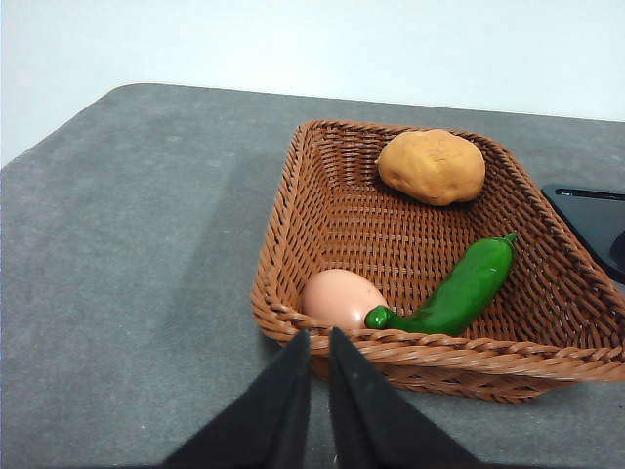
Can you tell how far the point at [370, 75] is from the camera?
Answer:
roughly 69.7 centimeters
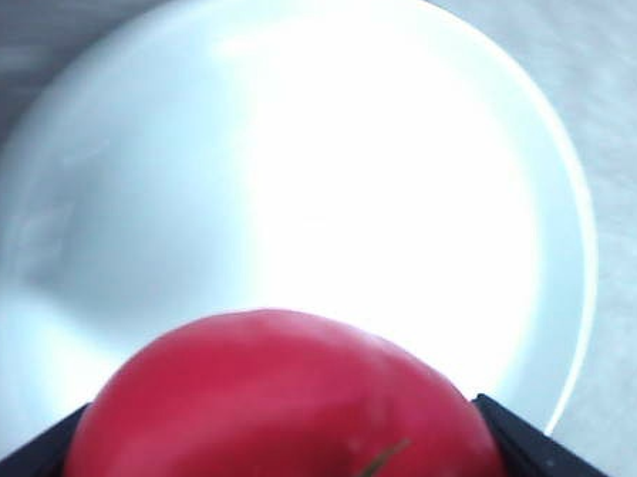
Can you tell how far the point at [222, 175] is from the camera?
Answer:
roughly 19.7 centimeters
